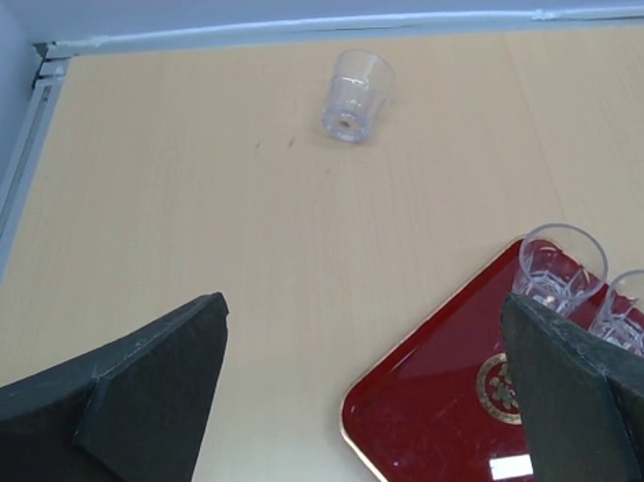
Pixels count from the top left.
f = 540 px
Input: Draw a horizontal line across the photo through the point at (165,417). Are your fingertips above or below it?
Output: Above
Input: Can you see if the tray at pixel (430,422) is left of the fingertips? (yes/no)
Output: No
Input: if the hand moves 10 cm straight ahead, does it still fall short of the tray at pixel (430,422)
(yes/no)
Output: No
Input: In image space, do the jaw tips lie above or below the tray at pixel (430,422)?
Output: Above
